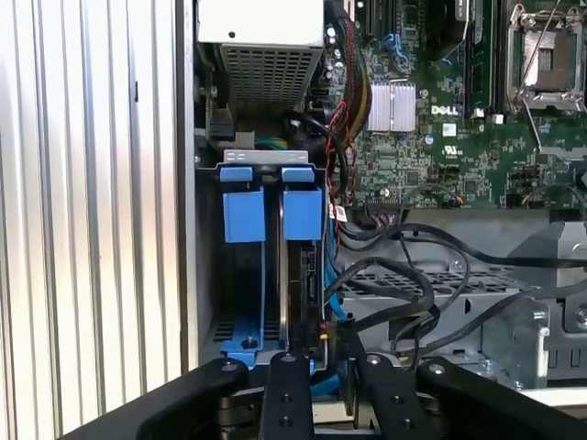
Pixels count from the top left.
the surface at <111, 211> z distance from camera ... 0.33 m
the surface at <282, 204> observed depth ... 0.19 m
distance the disk at <302, 276> to the surface at <348, 318> ... 0.08 m
less depth (the disk at <302, 276> vs the surface at <128, 206>) ... the disk at <302, 276>
farther from viewpoint the surface at <279, 225> vs the surface at <540, 74> ... the surface at <540, 74>
the surface at <125, 259> z-depth ... 0.33 m
depth reading for the surface at <348, 318> ... 0.26 m
